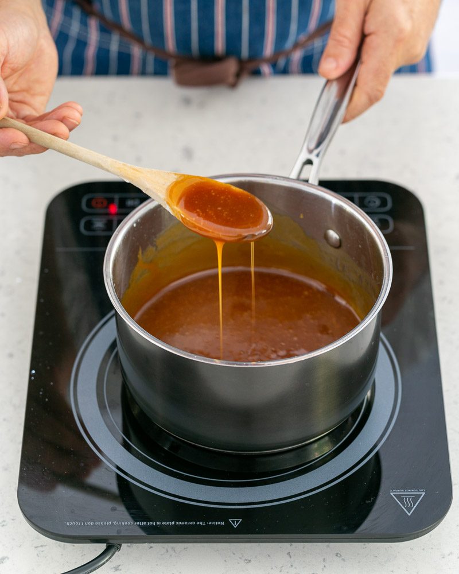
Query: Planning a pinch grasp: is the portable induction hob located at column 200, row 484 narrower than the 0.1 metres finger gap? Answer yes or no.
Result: No.
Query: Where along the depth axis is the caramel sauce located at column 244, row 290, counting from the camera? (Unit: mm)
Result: 847 millimetres.
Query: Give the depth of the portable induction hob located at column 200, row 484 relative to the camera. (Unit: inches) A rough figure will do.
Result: 28 inches.
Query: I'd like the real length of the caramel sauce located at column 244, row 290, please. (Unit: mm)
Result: 177 millimetres.
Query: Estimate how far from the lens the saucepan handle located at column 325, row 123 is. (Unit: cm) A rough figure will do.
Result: 82 centimetres.
